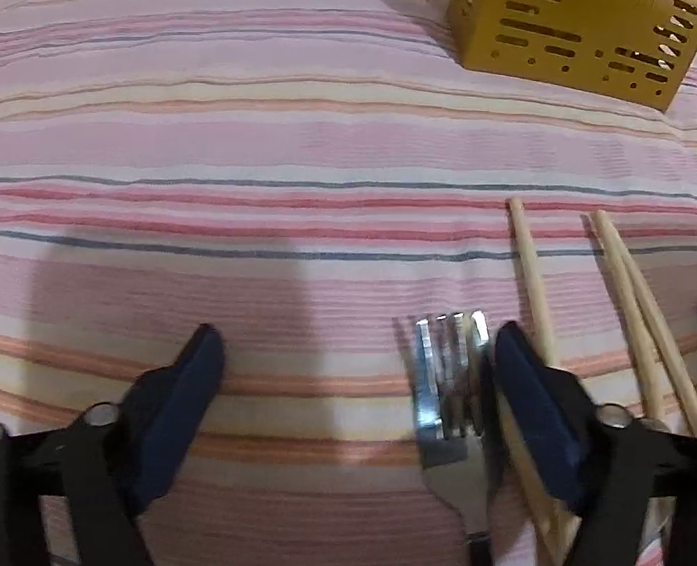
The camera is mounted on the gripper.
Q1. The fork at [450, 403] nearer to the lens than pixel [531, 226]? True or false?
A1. true

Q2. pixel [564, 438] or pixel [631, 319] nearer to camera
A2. pixel [564, 438]

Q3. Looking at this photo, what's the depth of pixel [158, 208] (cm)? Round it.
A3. about 14 cm

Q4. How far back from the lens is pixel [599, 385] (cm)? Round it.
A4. about 12 cm

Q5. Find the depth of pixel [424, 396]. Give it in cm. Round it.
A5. about 12 cm

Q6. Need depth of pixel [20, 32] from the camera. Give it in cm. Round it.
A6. about 20 cm

